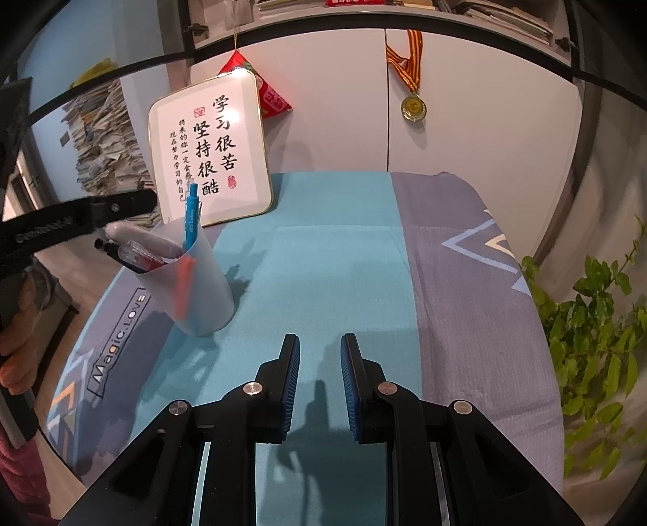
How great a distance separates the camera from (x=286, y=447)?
0.497ft

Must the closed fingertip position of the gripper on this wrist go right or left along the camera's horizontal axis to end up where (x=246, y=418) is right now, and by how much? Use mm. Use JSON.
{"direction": "left", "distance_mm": 23}

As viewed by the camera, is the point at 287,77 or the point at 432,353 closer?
the point at 432,353

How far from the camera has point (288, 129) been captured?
0.554 metres

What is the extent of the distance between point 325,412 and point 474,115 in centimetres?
63.4

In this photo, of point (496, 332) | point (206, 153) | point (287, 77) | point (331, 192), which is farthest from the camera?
point (287, 77)

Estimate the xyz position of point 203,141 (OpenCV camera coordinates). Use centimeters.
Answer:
(-18.1, -20.5, 30.9)

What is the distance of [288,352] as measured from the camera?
10.0 centimetres

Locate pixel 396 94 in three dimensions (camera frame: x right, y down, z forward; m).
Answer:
(0.167, -0.408, 0.430)

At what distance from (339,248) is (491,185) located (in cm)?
52.3

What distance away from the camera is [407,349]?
20.0 centimetres

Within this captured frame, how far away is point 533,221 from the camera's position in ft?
1.752

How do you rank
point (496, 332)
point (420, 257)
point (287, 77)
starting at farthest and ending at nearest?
point (287, 77) > point (420, 257) > point (496, 332)

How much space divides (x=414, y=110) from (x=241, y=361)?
22.45 inches

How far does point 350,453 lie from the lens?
0.145m

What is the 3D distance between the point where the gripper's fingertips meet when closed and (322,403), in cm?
7.7

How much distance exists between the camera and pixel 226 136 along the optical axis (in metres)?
0.311

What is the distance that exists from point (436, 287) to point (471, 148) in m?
0.464

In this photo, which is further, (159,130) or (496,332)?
(159,130)

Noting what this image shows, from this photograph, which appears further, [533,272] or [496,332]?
[533,272]

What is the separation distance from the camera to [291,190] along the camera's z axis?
407mm

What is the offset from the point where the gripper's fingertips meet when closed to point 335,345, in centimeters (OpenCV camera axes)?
(1.1, 2.3, 8.1)

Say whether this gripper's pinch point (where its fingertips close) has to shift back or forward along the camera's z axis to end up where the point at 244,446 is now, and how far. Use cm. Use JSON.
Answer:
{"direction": "back", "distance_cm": 7.8}

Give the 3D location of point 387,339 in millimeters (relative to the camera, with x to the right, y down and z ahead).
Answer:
(58, 55, 208)

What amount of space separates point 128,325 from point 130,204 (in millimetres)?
197

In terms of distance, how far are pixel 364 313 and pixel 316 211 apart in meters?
0.185

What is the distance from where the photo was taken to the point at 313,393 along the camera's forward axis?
182mm
